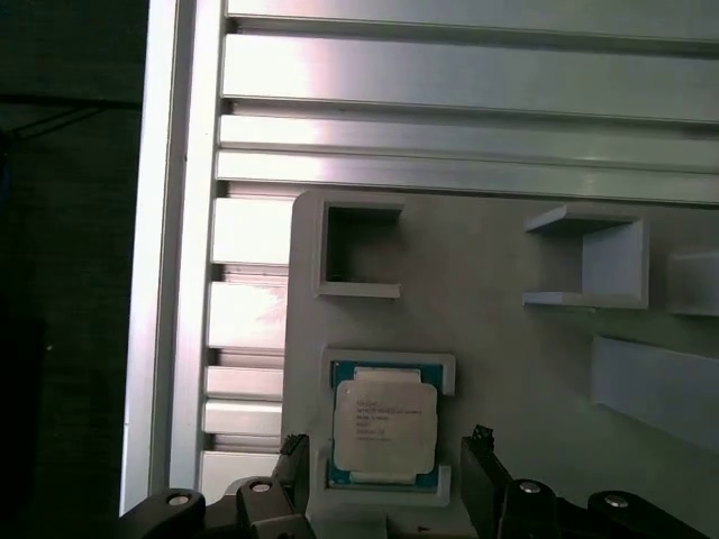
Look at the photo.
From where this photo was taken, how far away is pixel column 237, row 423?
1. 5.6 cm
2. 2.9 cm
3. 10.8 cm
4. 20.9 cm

4

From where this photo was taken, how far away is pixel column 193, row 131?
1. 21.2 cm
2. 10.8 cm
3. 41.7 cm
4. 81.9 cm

1

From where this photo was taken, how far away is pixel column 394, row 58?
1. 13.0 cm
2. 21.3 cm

2

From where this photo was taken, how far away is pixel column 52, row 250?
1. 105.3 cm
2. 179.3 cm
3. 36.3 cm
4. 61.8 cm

1

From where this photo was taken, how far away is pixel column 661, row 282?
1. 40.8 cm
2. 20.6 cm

2

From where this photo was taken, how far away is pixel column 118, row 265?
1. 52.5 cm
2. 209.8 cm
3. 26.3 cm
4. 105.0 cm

4

